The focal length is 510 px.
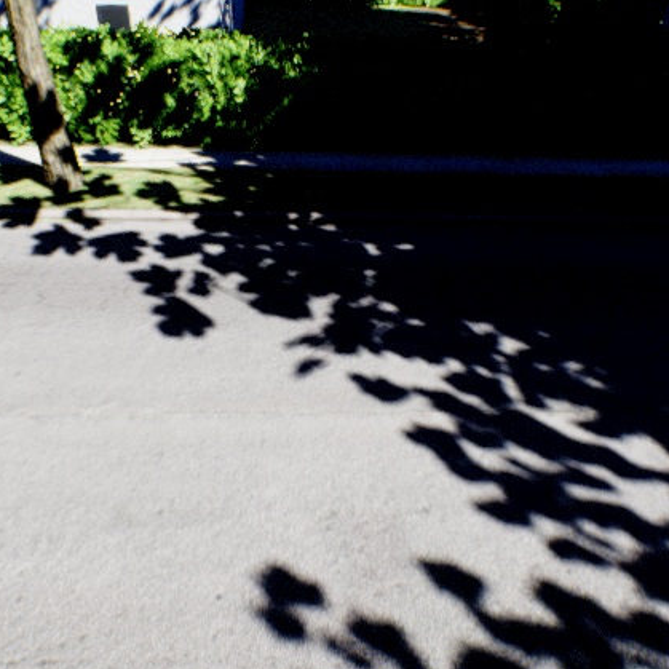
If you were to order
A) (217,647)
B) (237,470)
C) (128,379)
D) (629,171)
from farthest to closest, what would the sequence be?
(629,171) > (128,379) > (237,470) > (217,647)

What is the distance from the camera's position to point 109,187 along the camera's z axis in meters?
8.95

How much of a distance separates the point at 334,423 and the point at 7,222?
660 centimetres

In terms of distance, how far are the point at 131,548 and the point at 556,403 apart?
4491 millimetres

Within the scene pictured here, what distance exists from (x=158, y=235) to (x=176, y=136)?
4070mm

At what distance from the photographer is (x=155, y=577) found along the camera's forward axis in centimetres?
392

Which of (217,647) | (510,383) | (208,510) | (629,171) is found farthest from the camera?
(629,171)

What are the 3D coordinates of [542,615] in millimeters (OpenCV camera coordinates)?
(1503, 2059, 4067)

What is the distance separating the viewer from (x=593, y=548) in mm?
4540

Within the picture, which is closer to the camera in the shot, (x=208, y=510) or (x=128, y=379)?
(x=208, y=510)

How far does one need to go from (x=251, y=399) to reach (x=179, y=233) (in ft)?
12.8

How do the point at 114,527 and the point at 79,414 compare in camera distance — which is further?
the point at 79,414

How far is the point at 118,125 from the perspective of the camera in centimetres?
1045

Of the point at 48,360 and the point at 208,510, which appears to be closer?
the point at 208,510

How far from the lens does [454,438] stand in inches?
209

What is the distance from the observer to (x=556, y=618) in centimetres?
406

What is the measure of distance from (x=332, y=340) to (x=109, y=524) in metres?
3.19

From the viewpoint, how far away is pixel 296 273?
293 inches

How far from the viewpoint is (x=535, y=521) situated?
184 inches

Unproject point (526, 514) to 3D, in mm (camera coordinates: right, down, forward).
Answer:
(1631, 1549, 4716)

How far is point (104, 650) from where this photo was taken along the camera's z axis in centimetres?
351

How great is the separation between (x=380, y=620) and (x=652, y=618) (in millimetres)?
2022

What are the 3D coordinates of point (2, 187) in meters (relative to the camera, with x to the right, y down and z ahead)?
(-6.05, -2.67, 8.62)
